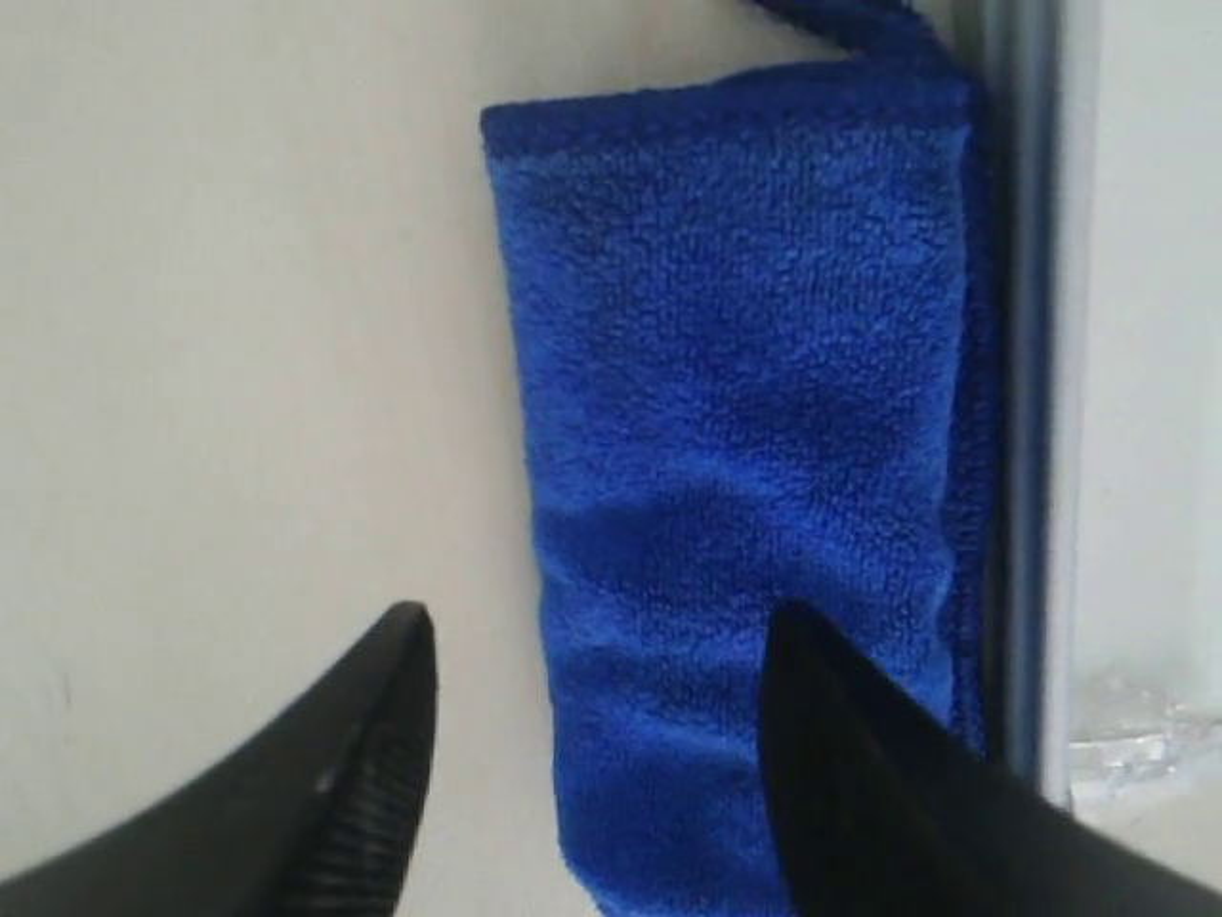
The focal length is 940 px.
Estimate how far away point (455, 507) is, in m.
0.175
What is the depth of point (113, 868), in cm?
6.3
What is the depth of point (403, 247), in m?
0.156
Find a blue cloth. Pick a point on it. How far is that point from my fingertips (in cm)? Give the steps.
Where the fingertips would meet: at (604, 670), depth ≈ 12.0 cm
Blue cloth: at (749, 256), depth ≈ 12.4 cm
Ahead = object depth - fingertip depth = 12.4 - 12.0 = 0.4 cm
Right of the fingertips ≈ 1.9 cm
Down from the fingertips ≈ -5.3 cm
Straight-line distance = √(ahead² + right² + down²) = √(0.4² + 1.9² + (-5.3)²) = 5.6 cm
